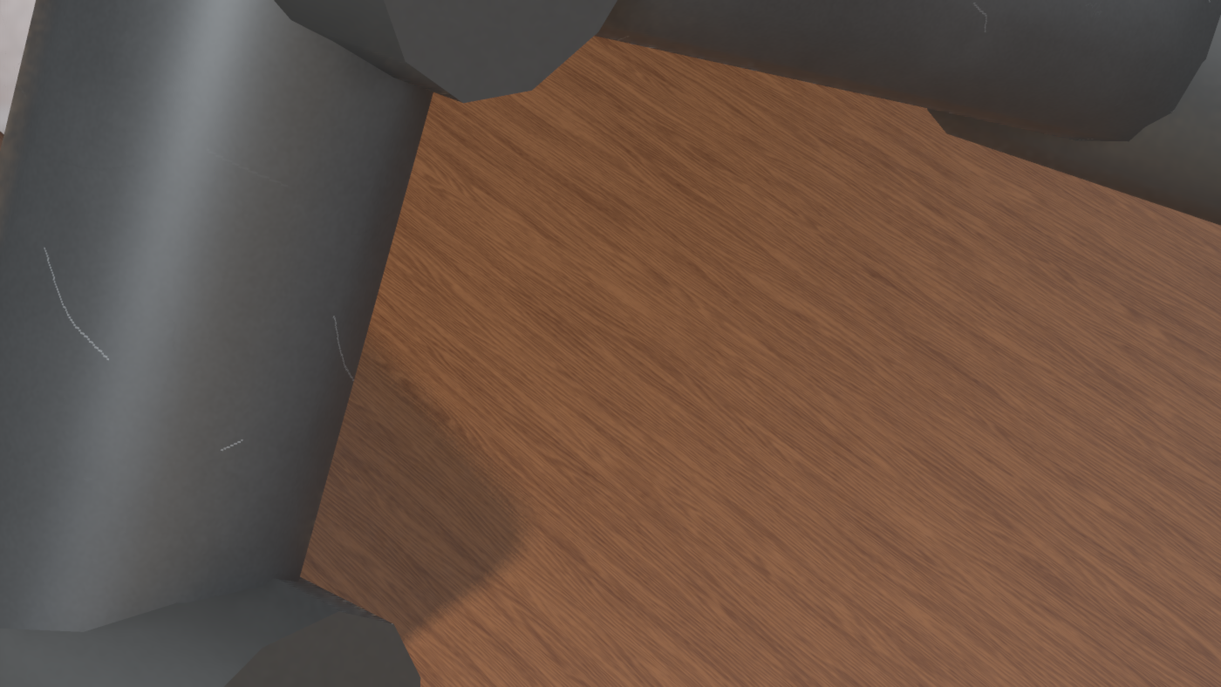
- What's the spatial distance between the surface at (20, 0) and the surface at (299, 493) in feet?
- 6.2 feet.
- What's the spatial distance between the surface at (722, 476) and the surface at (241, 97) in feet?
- 5.4 feet.
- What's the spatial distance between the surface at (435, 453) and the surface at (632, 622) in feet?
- 0.9 feet.
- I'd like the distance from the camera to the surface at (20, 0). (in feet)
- 6.9 feet.
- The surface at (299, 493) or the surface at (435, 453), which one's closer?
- The surface at (299, 493).
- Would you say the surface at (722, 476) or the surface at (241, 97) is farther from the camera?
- The surface at (722, 476).
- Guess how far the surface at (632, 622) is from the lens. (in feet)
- 5.9 feet.
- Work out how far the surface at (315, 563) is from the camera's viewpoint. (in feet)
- 6.1 feet.
